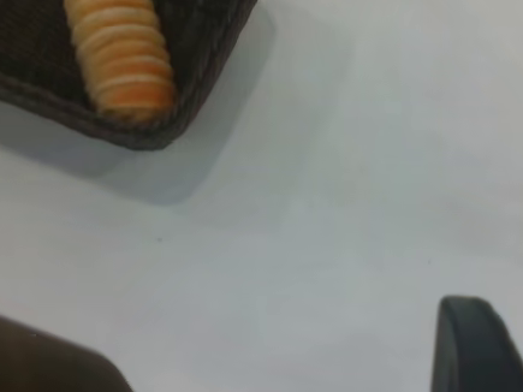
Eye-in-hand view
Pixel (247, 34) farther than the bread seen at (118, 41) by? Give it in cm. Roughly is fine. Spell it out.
eight centimetres

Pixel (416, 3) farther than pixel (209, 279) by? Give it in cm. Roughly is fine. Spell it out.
ten centimetres

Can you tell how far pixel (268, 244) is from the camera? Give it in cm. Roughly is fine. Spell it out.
fifty-two centimetres

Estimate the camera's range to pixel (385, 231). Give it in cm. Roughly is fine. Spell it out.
fifty-two centimetres

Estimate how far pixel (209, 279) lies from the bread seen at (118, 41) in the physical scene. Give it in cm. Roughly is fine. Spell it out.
eighteen centimetres

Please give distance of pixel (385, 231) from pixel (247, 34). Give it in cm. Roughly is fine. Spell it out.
nineteen centimetres

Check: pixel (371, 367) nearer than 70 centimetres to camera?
yes

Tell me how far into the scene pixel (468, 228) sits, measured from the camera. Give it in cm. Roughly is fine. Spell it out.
fifty-three centimetres

